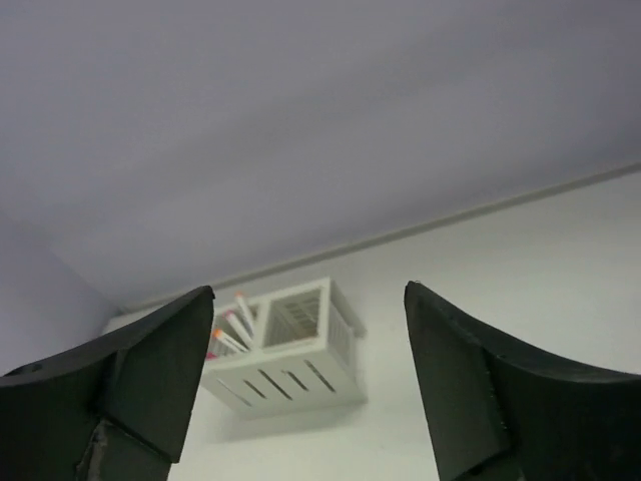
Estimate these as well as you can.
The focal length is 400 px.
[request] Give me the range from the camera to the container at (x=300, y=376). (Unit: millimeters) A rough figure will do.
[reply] 470
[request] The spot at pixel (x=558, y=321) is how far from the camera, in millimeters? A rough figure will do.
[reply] 462
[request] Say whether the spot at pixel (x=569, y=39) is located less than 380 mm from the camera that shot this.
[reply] No.
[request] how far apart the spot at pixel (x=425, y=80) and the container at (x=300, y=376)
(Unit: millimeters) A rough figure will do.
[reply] 434
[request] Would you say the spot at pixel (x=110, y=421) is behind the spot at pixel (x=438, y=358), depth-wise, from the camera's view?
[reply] No.
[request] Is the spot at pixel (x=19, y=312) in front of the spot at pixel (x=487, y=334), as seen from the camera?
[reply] No.
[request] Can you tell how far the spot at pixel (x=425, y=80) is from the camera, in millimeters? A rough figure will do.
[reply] 559
